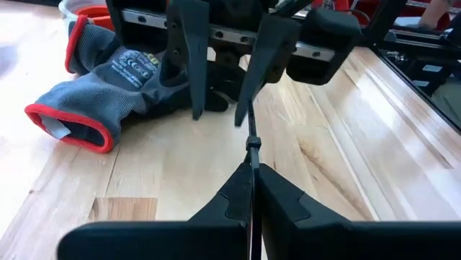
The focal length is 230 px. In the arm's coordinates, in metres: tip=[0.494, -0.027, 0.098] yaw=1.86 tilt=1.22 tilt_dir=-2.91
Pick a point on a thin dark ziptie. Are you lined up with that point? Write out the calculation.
Thin dark ziptie: pixel (252, 148)
Where the gripper would land if lowered straight down: (226, 252)
Error right in the image ≈ -0.002 m
Error up in the image ≈ 0.007 m
Image right, in the arm's axes = (cos(yaw), sin(yaw)) = (cos(1.86), sin(1.86)) = (-0.285, 0.958)
Image up, in the arm's axes = (-sin(yaw), cos(yaw)) = (-0.958, -0.285)
Move = error right × image right + error up × image up = -0.002 × (-0.285, 0.958) + 0.007 × (-0.958, -0.285) = (-0.006, -0.004) m
New position = tip + move = (0.494, -0.027) + (-0.006, -0.004) = (0.488, -0.031) m
Distance to move = √((-0.006)² + (-0.004)²) = 0.007 m
Lined up (within 0.02 m)? 0.007 < 0.02, so yes
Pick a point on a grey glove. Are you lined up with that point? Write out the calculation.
Grey glove: pixel (108, 76)
Where the gripper would land if lowered straight down: (226, 252)
Error right in the image ≈ -0.131 m
Error up in the image ≈ 0.145 m
Image right, in the arm's axes = (cos(yaw), sin(yaw)) = (cos(1.86), sin(1.86)) = (-0.285, 0.958)
Image up, in the arm's axes = (-sin(yaw), cos(yaw)) = (-0.958, -0.285)
Move = error right × image right + error up × image up = -0.131 × (-0.285, 0.958) + 0.145 × (-0.958, -0.285) = (-0.102, -0.167) m
New position = tip + move = (0.494, -0.027) + (-0.102, -0.167) = (0.392, -0.194) m
Distance to move = √((-0.102)² + (-0.167)²) = 0.196 m
Lined up (within 0.02 m)? 0.196 ≥ 0.02, so no
